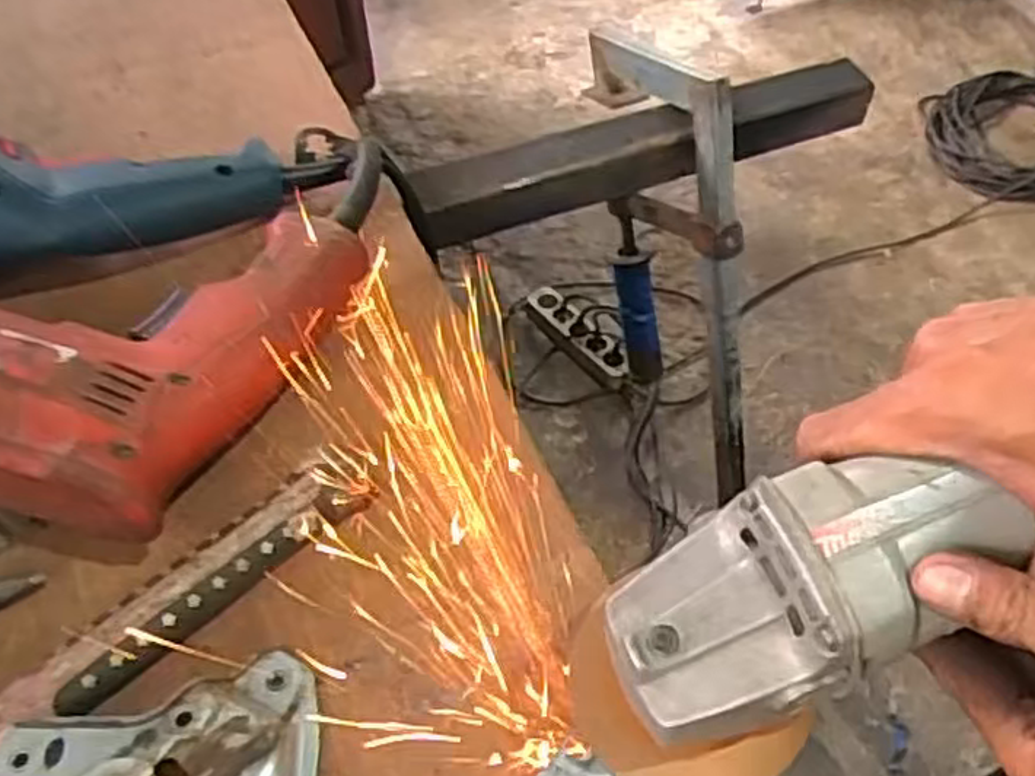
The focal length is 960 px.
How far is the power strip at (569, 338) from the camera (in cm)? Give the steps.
Opposite edges: (528, 293), (626, 378)
Physical size ~ 23.0 cm
Apparent size = sqrt((626 - 528)**2 + (378 - 293)**2) = 130 px
Depth = focal length * physical size / apparent size = 960 * 23.0 / 130 = 169.8 cm
